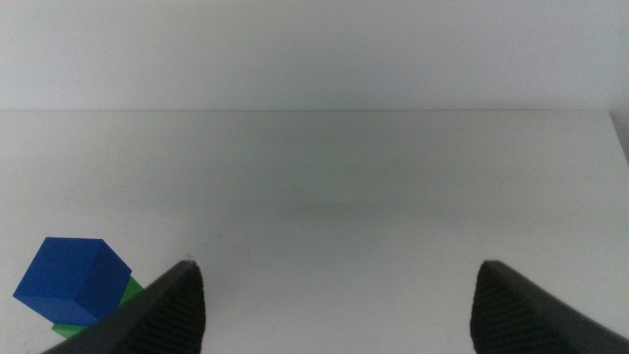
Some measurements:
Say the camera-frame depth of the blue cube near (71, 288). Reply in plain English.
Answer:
I'd estimate 30.8 centimetres.
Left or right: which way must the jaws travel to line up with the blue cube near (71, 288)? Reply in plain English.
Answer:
Left, I think.
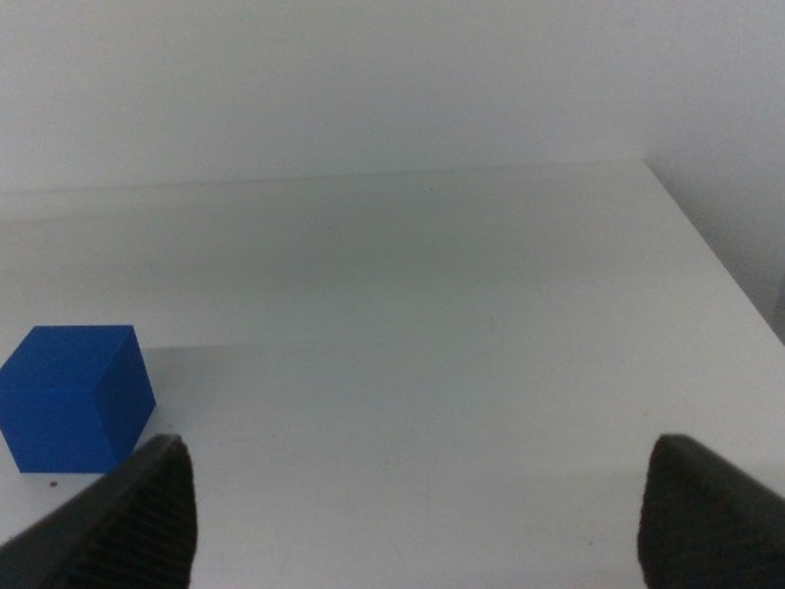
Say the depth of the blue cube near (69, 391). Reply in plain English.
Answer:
I'd estimate 31.5 centimetres.
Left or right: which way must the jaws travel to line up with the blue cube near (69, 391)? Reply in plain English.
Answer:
Left, I think.
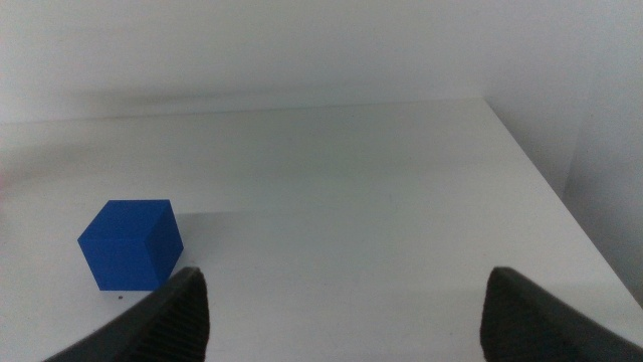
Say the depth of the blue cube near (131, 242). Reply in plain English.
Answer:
I'd estimate 31.5 centimetres.
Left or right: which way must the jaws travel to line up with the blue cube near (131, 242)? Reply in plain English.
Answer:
Left, I think.
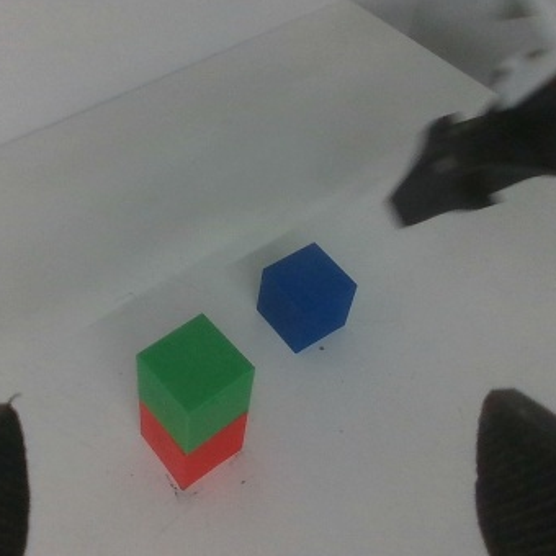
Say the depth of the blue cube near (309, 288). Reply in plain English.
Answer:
I'd estimate 52.7 centimetres.
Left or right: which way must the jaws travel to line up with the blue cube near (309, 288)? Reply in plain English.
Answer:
Right, I think.
